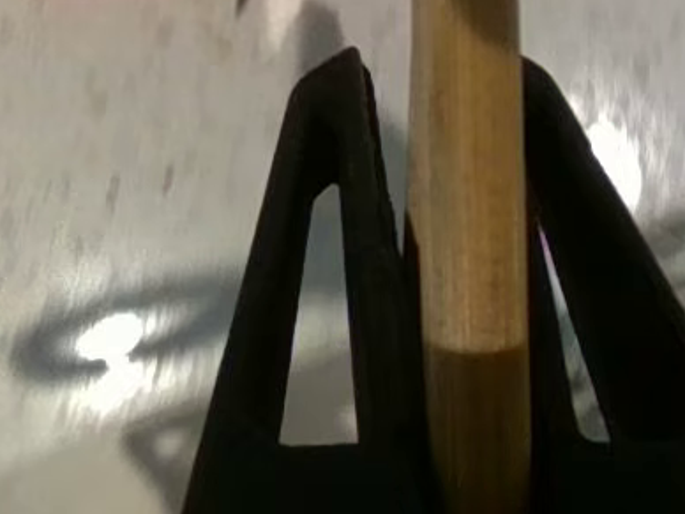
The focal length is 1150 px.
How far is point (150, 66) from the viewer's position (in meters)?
0.213

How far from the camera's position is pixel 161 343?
0.223m

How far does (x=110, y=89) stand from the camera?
0.214 m

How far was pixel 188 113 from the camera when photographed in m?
0.214

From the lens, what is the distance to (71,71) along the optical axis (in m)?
0.214
